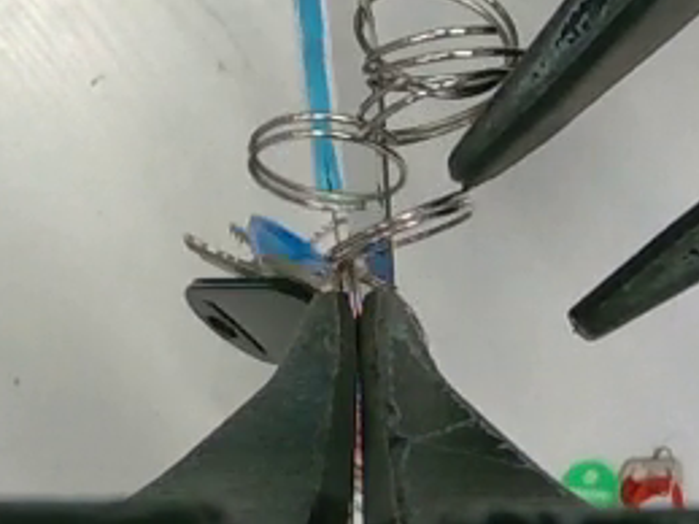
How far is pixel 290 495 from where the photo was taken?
80 mm

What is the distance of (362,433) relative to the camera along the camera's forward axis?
0.10 metres

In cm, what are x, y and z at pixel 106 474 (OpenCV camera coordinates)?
(-8.4, 7.3, 37.4)

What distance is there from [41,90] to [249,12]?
7.1 centimetres

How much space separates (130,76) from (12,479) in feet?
0.48

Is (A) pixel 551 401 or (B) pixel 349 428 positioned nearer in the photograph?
(B) pixel 349 428

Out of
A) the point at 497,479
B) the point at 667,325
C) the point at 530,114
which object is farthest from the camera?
the point at 667,325

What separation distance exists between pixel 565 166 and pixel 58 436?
7.77 inches

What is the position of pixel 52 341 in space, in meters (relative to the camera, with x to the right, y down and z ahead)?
(-0.099, 0.026, 0.359)

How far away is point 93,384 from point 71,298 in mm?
31

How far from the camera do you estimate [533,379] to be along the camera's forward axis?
1.249 ft

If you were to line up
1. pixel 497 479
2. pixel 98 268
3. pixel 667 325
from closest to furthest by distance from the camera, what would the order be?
pixel 497 479 → pixel 98 268 → pixel 667 325

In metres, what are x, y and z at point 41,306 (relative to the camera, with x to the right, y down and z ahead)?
(-0.102, 0.014, 0.355)

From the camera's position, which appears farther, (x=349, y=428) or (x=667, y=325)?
(x=667, y=325)

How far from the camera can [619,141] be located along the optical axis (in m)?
0.36

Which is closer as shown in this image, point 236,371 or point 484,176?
point 484,176

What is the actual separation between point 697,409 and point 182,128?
0.700ft

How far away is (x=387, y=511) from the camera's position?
0.08m

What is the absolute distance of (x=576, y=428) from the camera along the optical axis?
388 mm

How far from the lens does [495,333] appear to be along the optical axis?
374 mm

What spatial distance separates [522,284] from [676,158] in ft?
0.23

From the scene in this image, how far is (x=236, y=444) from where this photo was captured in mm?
92

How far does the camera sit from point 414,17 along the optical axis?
1.117 ft
